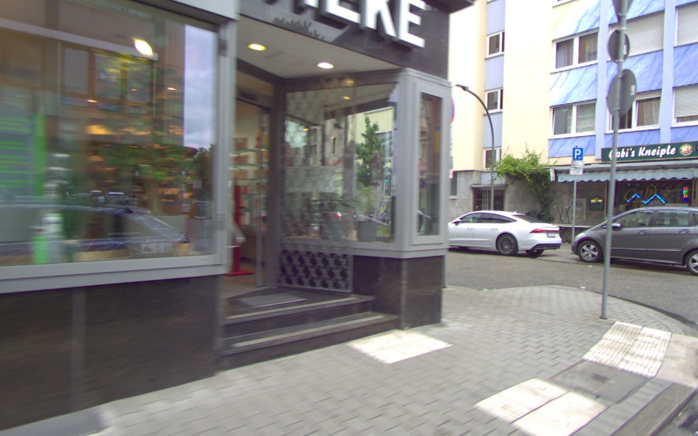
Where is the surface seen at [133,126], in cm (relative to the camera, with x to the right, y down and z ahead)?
(-167, -69, 346)

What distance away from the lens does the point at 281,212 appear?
5.35m

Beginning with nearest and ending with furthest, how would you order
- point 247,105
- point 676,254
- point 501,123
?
point 247,105
point 676,254
point 501,123

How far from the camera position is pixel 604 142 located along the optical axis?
1732 cm

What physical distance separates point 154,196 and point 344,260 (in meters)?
2.27

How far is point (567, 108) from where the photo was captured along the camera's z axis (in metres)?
19.0

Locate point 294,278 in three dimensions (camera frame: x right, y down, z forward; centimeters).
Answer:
(-65, 69, 527)

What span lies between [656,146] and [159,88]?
1645cm

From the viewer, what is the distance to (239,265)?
7.62 meters

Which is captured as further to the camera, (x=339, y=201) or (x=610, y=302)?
(x=610, y=302)

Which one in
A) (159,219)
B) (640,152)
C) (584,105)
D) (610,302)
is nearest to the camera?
(159,219)

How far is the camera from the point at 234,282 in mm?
5966

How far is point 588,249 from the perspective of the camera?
40.7 feet

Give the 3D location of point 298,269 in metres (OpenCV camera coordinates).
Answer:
(-0.60, 0.60, 5.40)

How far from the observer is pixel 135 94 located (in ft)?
11.3

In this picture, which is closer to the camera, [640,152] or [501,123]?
[640,152]

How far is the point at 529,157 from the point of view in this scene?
19.7 meters

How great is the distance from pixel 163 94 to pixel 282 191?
1961mm

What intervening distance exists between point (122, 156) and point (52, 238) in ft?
2.81

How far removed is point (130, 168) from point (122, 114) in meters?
0.46

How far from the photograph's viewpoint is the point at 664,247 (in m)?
10.9

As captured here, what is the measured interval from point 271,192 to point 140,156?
199 cm

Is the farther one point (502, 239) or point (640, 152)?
point (640, 152)
